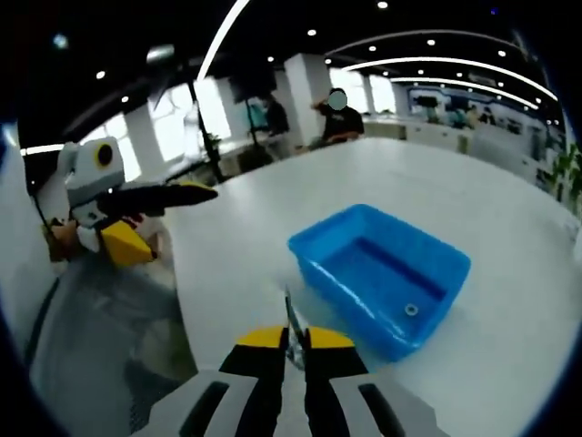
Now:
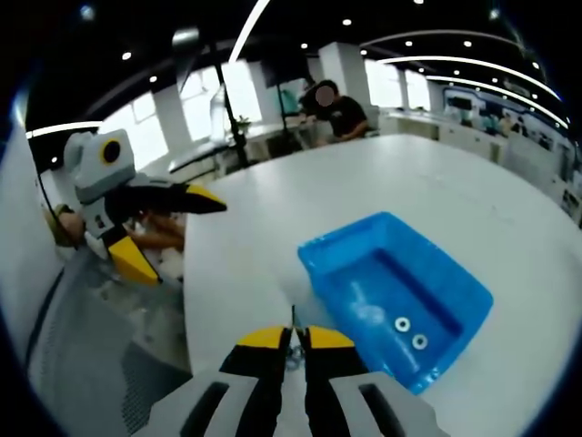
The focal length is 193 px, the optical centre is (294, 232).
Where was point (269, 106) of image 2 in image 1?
[238, 122]
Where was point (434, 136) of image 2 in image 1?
[401, 136]
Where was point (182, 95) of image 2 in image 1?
[154, 114]
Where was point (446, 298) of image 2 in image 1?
[428, 269]
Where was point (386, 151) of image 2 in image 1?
[357, 154]
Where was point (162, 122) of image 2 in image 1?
[134, 143]
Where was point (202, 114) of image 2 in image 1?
[173, 133]
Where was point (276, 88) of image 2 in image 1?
[245, 103]
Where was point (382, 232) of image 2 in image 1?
[361, 222]
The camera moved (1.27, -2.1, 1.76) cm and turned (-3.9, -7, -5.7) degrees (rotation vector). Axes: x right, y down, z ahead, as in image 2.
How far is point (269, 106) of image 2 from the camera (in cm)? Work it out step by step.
Match in image 1: (238, 122)
Lens distortion: too large to triangulate
Depth ≈ 339.3 cm
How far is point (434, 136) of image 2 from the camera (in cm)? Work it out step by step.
Match in image 1: (401, 136)
Lens distortion: too large to triangulate
Depth ≈ 221.5 cm
